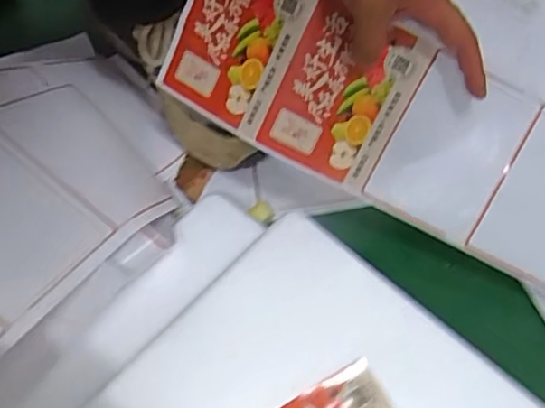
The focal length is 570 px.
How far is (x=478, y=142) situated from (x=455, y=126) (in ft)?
0.072

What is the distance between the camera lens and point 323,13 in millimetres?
434

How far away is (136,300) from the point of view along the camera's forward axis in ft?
1.557

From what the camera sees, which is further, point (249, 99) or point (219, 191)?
point (219, 191)

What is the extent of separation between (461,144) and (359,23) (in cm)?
13.1

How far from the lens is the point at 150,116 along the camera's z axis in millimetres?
585

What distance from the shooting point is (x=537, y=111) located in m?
0.438

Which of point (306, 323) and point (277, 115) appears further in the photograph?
point (277, 115)

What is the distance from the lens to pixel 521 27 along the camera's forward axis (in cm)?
61.8

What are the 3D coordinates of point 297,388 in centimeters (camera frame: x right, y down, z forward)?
(1.8, 13.1, 40.1)

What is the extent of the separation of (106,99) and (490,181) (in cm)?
35.6

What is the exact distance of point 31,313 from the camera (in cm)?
40.1

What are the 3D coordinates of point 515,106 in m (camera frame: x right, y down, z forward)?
(0.192, -0.077, 0.437)

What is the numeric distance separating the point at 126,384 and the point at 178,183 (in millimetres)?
206

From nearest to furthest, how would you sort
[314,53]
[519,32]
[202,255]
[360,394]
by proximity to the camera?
[360,394]
[314,53]
[202,255]
[519,32]

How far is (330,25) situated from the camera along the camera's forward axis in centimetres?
43.9

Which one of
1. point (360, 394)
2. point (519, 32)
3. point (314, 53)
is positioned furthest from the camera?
point (519, 32)

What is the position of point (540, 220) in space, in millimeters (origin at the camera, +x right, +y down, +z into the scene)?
(227, 14, 466)

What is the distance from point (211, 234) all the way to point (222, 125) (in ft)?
0.305

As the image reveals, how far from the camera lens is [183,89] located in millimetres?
496

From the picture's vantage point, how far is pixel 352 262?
44.7cm

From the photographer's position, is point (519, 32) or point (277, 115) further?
point (519, 32)

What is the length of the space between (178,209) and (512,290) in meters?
0.309
